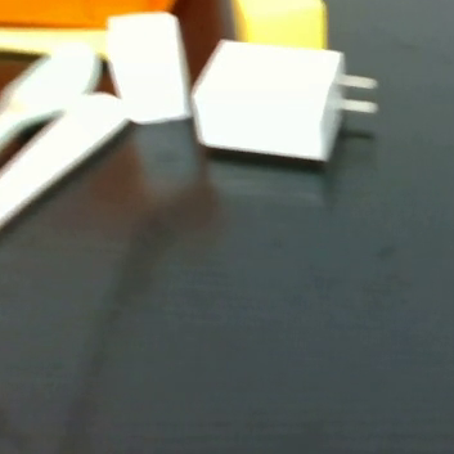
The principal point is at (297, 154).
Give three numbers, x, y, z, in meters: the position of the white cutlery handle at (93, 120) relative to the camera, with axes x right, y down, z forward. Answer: (-0.089, -0.015, 0.337)
